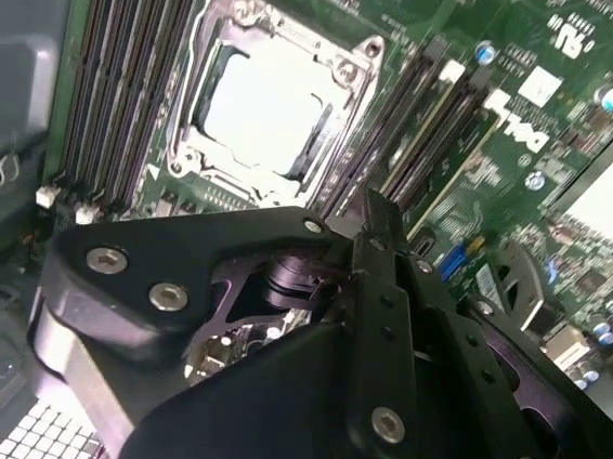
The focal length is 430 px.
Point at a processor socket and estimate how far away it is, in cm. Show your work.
Position in the image: (277, 96)
Opposite edges: (239, 195), (298, 23)
Apparent size = √((298 − 239)² + (195 − 23)²) = 182 px
Actual size ≈ 8.2 cm
Distance from the camera = focal length × actual size ÷ apparent size = 430 × 8.2 ÷ 182 = 19.4 cm
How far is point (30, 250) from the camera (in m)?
0.248
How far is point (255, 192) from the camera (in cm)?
20.8
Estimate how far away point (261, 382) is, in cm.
7.0
